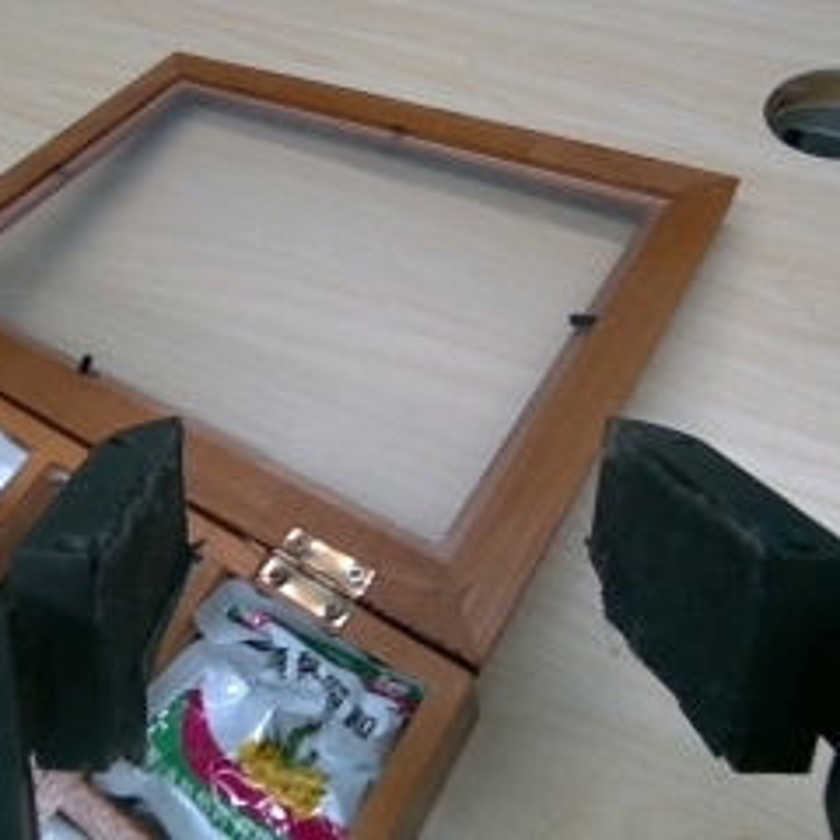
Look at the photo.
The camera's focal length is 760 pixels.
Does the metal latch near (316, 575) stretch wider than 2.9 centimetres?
No.

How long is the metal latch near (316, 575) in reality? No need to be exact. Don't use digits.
Two centimetres.

